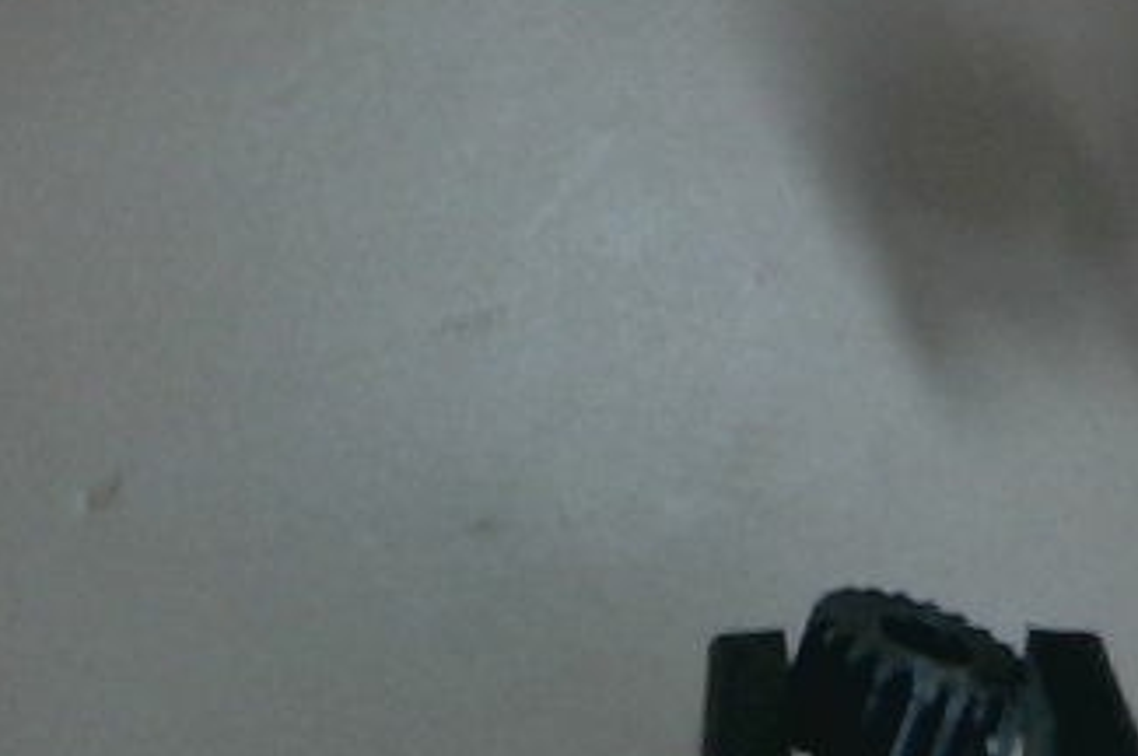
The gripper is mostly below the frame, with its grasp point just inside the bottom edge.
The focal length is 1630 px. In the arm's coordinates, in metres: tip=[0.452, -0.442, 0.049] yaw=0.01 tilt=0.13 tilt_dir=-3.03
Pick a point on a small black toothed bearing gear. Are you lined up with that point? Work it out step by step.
Small black toothed bearing gear: at (905, 694)
Going straight down, the gripper lands at: (904, 736)
Gap right in the image ≈ 0.001 m
Gap up in the image ≈ 0.011 m
Image right, in the arm's axes = (cos(yaw), sin(yaw)) = (cos(0.01), sin(0.01)) = (1.000, 0.010)
Image up, in the arm's axes = (-sin(yaw), cos(yaw)) = (-0.010, 1.000)
Move = gap right · image right + gap up · image up = 0.001 · (1.000, 0.010) + 0.011 · (-0.010, 1.000) = (0.001, 0.011) m
New position = tip + move = (0.452, -0.442) + (0.001, 0.011) = (0.453, -0.431) m
Distance to move = √(0.001² + 0.011²) = 0.011 m
Lined up (within 0.02 m)? 0.011 < 0.02, so yes
